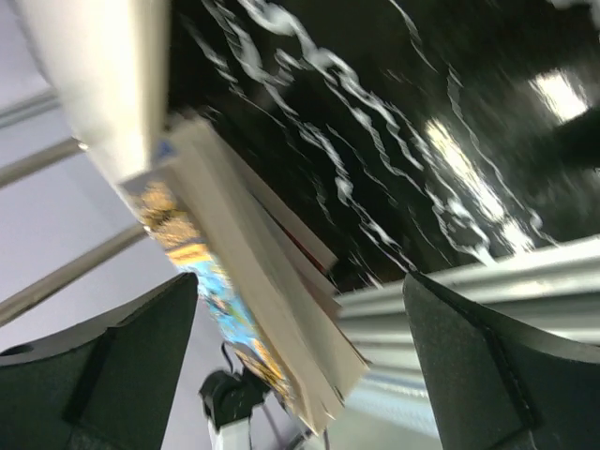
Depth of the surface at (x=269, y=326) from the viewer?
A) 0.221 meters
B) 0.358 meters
A
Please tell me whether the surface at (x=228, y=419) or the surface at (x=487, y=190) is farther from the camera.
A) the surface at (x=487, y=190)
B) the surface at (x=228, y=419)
B
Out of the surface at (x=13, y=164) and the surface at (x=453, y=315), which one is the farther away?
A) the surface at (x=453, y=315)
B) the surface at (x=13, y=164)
B
